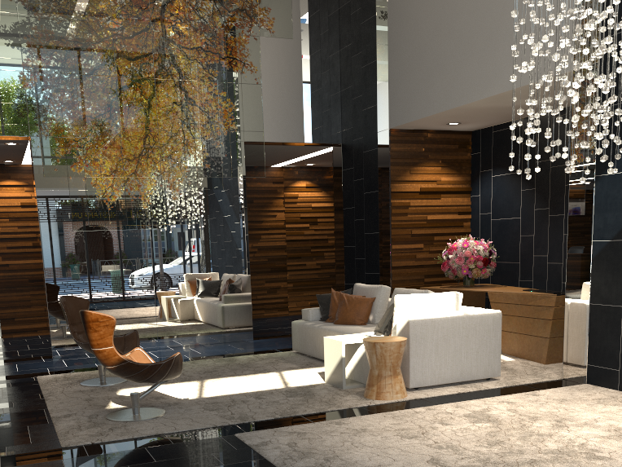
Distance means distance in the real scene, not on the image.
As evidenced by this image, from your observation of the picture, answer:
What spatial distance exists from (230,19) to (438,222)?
3.71 metres

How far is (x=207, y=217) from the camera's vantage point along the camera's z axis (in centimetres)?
999

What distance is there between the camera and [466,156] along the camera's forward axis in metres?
10.1

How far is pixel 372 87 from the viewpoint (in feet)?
32.9

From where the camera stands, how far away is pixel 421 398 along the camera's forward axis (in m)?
6.02

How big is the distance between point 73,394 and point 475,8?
573cm

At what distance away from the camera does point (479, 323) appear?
6575mm

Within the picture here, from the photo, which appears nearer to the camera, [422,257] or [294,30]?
[422,257]

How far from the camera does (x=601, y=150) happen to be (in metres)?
4.77

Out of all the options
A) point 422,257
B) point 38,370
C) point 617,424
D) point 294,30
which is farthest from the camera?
point 294,30

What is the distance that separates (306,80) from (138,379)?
6208 mm

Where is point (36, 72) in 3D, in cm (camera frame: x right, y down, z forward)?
(-307, -176, 829)

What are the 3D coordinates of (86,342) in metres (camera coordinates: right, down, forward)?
(-2.24, 1.07, 6.90)

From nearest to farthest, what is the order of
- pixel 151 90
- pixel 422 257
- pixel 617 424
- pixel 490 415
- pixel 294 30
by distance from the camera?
pixel 617 424, pixel 490 415, pixel 151 90, pixel 422 257, pixel 294 30

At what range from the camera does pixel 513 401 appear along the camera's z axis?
5.76m

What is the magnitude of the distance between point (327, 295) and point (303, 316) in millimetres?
414

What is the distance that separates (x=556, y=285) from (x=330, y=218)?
6.08 metres

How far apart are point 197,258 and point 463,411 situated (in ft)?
17.6

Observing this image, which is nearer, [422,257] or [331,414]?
[331,414]

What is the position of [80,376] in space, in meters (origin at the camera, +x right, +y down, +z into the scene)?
(-2.56, 1.56, 7.57)

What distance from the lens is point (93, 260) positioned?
933cm

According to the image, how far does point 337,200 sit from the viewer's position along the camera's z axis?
11.0 metres

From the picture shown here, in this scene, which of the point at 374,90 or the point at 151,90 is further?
the point at 374,90
